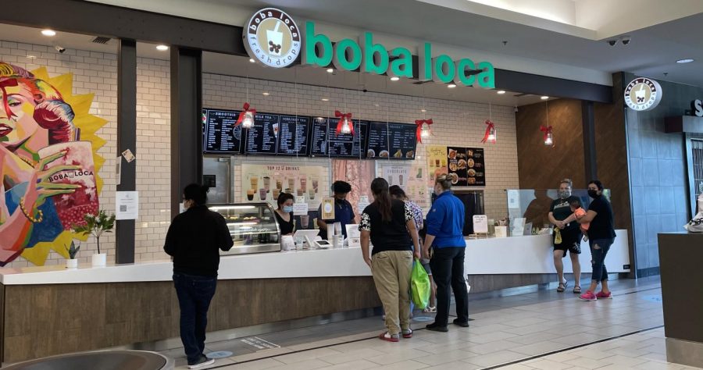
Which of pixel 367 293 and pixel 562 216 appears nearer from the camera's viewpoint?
pixel 367 293

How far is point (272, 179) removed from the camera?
28.6 ft

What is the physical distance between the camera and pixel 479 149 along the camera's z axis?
11.3 m

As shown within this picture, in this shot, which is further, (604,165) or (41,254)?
(604,165)

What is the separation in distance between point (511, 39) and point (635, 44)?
2.00m

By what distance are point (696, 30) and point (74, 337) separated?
8241 mm

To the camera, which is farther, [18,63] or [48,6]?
[18,63]

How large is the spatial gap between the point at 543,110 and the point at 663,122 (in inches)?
86.0

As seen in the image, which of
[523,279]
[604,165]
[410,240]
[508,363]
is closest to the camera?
[508,363]

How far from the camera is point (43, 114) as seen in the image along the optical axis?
679 cm

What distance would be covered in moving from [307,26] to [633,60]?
5834mm

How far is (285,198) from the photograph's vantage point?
281 inches

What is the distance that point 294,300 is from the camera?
235 inches

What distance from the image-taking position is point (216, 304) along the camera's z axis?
18.0 ft

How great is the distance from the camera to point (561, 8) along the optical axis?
7.74 m

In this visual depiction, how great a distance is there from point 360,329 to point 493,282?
2.46 m

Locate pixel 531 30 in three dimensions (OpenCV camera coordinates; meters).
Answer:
(2.41, -2.08, 7.39)

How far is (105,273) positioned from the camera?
16.0 feet

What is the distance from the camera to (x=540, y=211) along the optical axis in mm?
8461

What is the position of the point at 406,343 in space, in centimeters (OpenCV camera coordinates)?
(53, 153, 531)

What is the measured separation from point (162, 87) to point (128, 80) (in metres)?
2.11

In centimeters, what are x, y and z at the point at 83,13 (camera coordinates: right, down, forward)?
(-257, -164, 529)

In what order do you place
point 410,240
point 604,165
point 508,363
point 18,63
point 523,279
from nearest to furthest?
point 508,363 < point 410,240 < point 18,63 < point 523,279 < point 604,165
